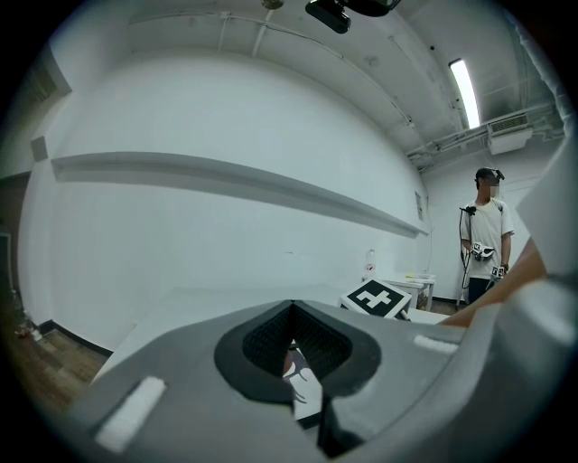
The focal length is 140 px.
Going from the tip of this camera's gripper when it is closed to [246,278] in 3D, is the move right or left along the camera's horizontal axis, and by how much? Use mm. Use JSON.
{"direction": "left", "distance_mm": 286}

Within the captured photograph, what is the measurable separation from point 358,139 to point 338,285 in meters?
1.501

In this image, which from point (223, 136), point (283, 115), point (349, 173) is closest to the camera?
point (223, 136)

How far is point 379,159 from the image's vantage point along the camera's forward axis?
1.380 m

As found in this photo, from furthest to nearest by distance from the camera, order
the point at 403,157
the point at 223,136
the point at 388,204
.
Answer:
the point at 403,157 → the point at 388,204 → the point at 223,136

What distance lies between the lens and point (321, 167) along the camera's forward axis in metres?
0.938

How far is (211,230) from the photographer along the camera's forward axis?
73.9 cm

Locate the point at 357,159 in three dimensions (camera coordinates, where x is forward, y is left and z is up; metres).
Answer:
(1.153, -0.643, 0.699)

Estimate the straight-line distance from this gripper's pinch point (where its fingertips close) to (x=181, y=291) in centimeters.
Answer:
72.9

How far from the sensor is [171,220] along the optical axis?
63.9cm

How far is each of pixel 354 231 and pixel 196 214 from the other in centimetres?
128.4

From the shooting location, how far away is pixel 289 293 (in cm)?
74.8

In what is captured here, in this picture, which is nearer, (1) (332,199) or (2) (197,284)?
(2) (197,284)

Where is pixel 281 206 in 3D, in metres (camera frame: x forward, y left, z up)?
(0.940, 0.066, 0.175)

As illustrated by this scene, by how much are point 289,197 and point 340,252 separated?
635 mm

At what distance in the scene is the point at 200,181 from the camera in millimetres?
724

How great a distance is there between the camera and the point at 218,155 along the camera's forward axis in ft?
2.099

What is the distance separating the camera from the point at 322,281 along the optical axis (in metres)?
1.037

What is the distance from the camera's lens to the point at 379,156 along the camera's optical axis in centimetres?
139.2

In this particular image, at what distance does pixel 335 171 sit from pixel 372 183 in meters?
0.527

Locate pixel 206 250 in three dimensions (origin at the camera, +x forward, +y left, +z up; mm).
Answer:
(716, 492, -113)

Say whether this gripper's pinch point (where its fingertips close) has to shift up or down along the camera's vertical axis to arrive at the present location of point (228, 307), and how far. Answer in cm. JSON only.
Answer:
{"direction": "down", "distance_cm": 25.2}

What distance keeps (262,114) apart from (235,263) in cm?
103.2

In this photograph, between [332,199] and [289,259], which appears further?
[332,199]

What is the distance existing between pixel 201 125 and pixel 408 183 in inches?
108.66

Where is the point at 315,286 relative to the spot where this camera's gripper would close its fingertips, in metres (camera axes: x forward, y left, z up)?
(0.829, -0.172, -0.343)

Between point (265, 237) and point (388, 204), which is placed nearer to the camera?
point (265, 237)
